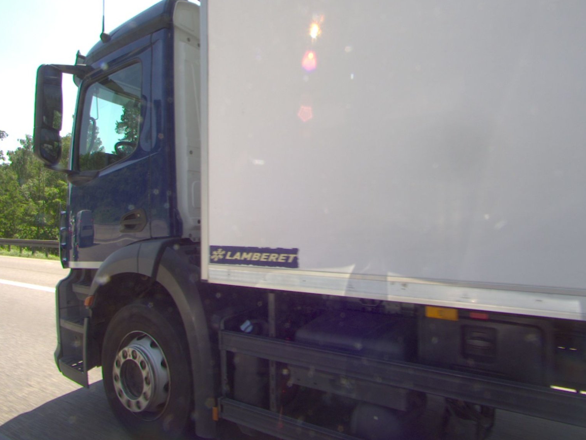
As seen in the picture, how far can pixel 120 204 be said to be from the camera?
274 centimetres

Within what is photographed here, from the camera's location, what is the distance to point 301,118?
1703 mm

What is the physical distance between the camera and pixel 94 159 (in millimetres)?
2996

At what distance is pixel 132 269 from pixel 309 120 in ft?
4.94

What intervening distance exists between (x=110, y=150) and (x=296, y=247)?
2001 mm

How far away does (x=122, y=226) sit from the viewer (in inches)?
108

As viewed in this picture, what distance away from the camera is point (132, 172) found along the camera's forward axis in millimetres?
2681

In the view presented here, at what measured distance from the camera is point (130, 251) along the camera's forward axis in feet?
8.86

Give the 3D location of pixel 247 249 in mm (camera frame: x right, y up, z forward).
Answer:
(-239, -149, 1965)

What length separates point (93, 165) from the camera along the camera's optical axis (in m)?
2.96

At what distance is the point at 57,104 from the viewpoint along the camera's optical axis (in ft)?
8.80

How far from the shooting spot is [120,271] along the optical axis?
2.55 metres

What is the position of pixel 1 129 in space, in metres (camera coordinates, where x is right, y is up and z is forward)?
(-56.40, 16.83, 73.42)

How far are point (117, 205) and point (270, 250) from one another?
4.93 feet

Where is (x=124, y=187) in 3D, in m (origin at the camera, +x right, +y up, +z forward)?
(-1.19, 0.22, 2.67)
